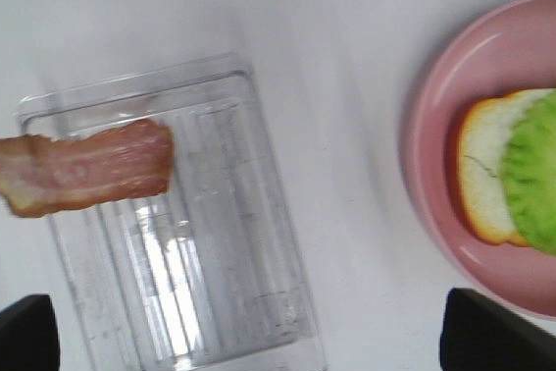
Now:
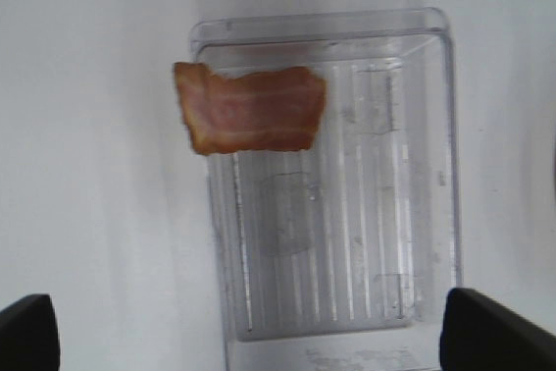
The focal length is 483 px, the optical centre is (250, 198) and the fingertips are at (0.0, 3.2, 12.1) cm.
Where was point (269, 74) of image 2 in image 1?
[117, 129]
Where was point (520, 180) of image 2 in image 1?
[371, 187]
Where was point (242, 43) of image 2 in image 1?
[71, 109]
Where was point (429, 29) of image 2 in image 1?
[232, 72]
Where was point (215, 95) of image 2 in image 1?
[57, 159]
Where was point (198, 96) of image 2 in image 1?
[21, 165]
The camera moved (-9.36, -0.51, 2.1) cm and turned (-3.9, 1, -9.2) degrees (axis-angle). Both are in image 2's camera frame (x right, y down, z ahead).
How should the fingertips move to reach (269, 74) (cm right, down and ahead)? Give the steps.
In image 1: (117, 129)
Lens distortion: small
Without the rotation = (117, 129) rotated by (3.9, -1, 9.2) degrees = (122, 73)
Parallax in x = 122 − 269 = -147 px
Pixels from centre = 122 − 250 = -128 px
Depth = (focal length × move right − pixels from centre × move ahead) / parallax = (483 × (-9.36) − (-128) × 2.1) / (-147) = (-4520.88 − (-268.8)) / (-147) = -4252.08 / (-147) = 28.9 cm
Right of the camera = (x − centre x) × depth / focal length = (269 − 250) × 28.9 / 483 = 1.1 cm
Down from the camera = (y − centre y) × depth / focal length = (74 − 198) × 28.9 / 483 = -7.4 cm
From the fingertips = (right, down, depth) − fingertips = (1.1, -7.4, 28.9) − (0.0, 3.2, 12.1) = (1.1, -10.6, 16.8) cm
Between the fingers? no
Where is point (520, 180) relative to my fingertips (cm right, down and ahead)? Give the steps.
In image 1: (371, 187)
Lens distortion: small
Without the rotation = (371, 187) rotated by (3.9, -1, 9.2) degrees = (365, 173)
Parallax in x = 365 − 520 = -155 px
Pixels from centre = 365 − 250 = 115 px
Depth = (focal length × move right − pixels from centre × move ahead) / parallax = (483 × (-9.36) − 115 × 2.1) / (-155) = (-4520.88 − 241.5) / (-155) = -4762.38 / (-155) = 30.7 cm
Right of the camera ≈ 17.0 cm
Down from the camera ≈ -1.1 cm
From the fingertips = (right, down, depth) − fingertips = (17.0, -1.1, 30.7) − (0.0, 3.2, 12.1) = (17.0, -4.3, 18.6) cm
Between the fingers? no
